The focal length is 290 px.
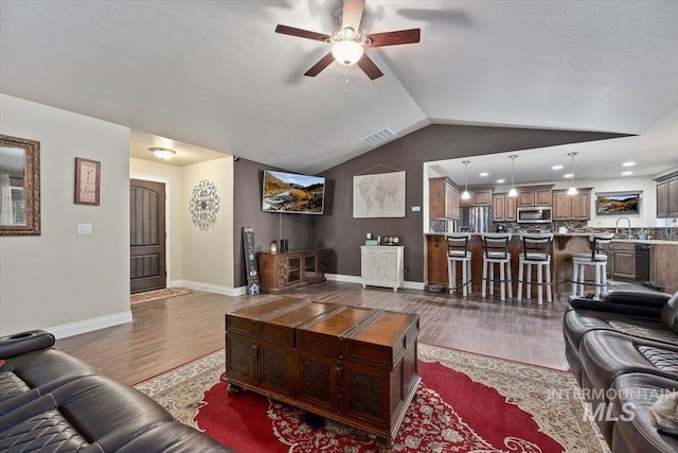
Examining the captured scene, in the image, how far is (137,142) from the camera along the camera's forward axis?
4.38 m

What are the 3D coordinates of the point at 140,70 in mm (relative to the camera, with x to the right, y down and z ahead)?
(-1956, -1533, 2846)

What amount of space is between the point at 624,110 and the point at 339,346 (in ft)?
14.3

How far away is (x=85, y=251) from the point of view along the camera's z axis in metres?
3.44

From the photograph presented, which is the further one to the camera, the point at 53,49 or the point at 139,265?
the point at 139,265

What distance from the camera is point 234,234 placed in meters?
5.27

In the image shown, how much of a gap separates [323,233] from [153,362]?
473 cm

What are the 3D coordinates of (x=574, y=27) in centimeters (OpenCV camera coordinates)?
(186, -157, 229)

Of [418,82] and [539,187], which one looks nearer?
[418,82]

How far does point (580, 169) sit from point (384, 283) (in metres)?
5.08

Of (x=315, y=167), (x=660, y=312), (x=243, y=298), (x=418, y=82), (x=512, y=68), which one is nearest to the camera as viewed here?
(x=660, y=312)

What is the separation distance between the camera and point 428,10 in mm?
2484

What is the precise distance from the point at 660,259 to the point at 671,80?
437 cm

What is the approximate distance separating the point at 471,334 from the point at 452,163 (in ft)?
12.2

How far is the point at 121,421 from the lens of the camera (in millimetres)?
960

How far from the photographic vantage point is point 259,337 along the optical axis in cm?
197

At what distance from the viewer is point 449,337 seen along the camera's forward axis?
3160 mm

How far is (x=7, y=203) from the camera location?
2.88m

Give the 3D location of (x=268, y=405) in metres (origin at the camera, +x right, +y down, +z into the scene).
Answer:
(-0.47, 1.20, 1.94)

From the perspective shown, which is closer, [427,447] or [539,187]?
[427,447]

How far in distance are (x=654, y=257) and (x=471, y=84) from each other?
535 centimetres

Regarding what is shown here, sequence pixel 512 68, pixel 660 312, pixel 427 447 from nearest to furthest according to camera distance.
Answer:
pixel 427 447, pixel 660 312, pixel 512 68

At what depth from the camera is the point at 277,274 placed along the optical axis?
17.7 feet
